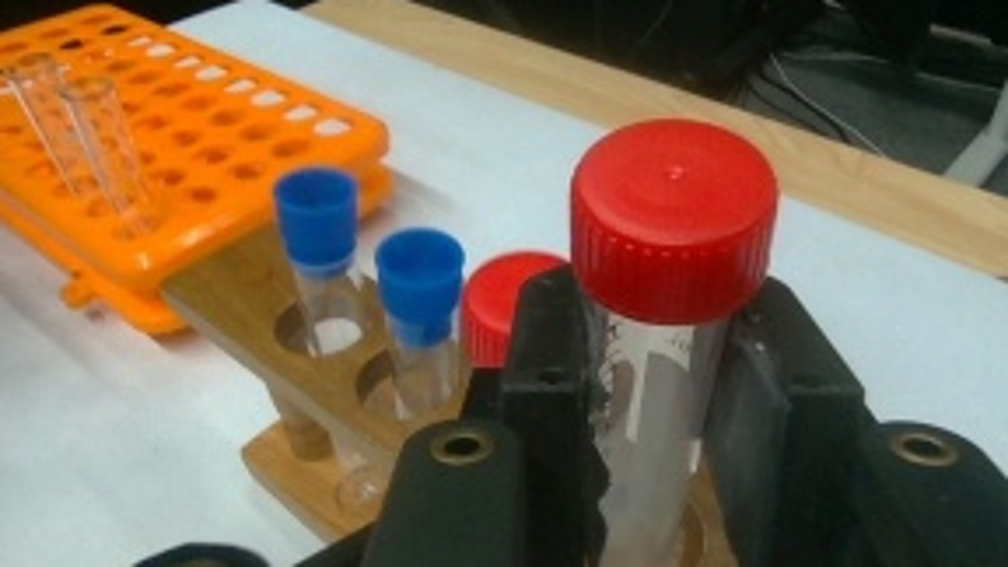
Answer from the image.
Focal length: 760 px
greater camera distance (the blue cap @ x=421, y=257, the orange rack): the orange rack
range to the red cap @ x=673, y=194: 0.073 meters
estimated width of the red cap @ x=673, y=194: 0.019 meters
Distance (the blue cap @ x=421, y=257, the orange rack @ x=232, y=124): 0.246 meters
